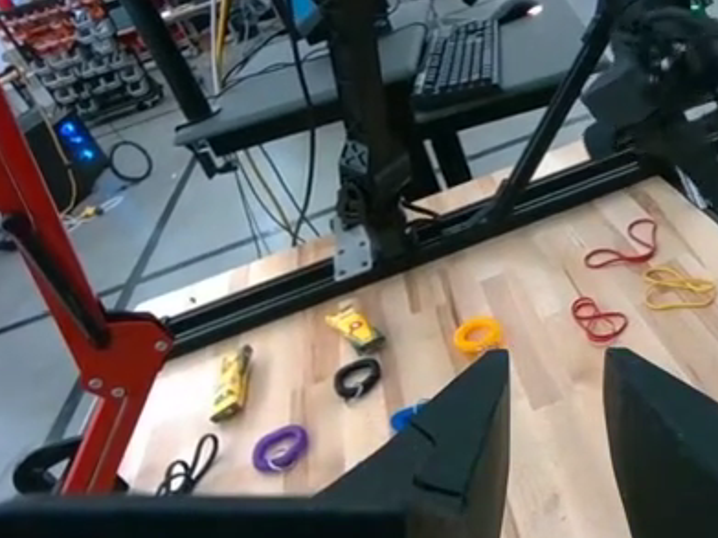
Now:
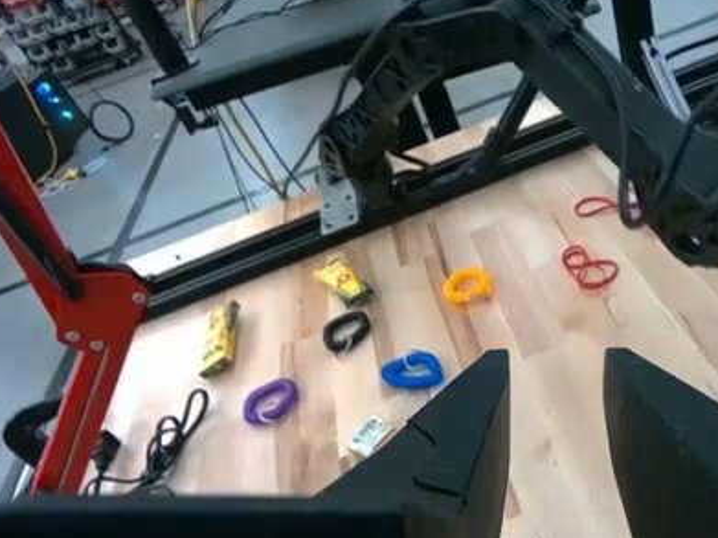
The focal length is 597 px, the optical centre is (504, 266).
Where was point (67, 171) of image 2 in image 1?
[84, 209]
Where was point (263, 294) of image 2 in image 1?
[276, 339]
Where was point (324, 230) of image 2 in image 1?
[337, 276]
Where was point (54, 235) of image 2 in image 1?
[85, 285]
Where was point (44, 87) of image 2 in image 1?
[68, 127]
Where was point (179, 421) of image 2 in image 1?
[188, 466]
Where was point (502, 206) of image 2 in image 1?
[512, 256]
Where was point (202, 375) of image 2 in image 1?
[213, 420]
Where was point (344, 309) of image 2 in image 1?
[355, 356]
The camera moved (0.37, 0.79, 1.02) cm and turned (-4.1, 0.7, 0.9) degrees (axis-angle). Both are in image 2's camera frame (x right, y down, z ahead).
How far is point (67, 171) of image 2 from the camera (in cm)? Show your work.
Same point in image 1: (84, 209)
Lens distortion: small
Without the rotation = (84, 209) rotated by (4.1, -0.7, -0.9) degrees = (68, 172)
Parallax in x = 68 - 67 = 1 px, too small to triangulate
Depth ≈ 411.7 cm
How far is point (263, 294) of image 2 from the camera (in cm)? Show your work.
Same point in image 1: (276, 339)
Lens distortion: small
Without the rotation = (276, 339) rotated by (4.1, -0.7, -0.9) degrees = (270, 300)
Parallax in x = 270 - 263 = 7 px, too small to triangulate
Depth ≈ 71.7 cm
